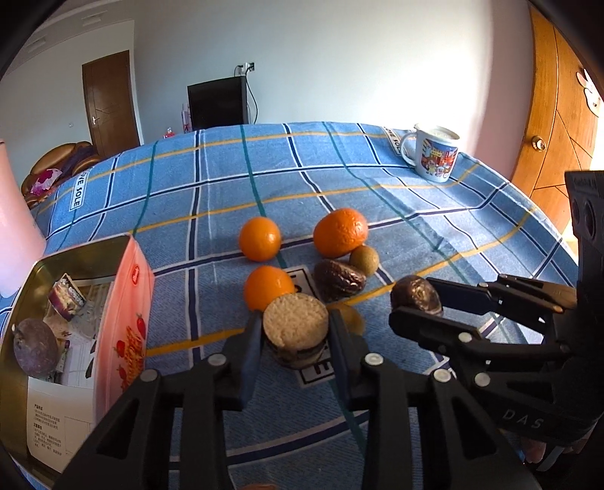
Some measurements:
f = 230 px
Compare the surface at 190,243 with the surface at 409,383: which one is closer to the camera? Answer in a sentence.
The surface at 409,383 is nearer the lens.
Would you say the surface at 142,320 sits under 0.22m away from the camera? Reply YES or NO.
YES
Depth-wise, how much farther is the surface at 137,138 than the surface at 461,371? Tell me briefly.
Around 2.94m, I think.
In terms of depth, which comes first from the camera: the surface at 296,84 or the surface at 214,215? Answer in a sentence.
It's the surface at 214,215.
Tell me how far it is between the surface at 461,371 and the surface at 190,243. Answer in a sentence.
The distance is about 0.23m.
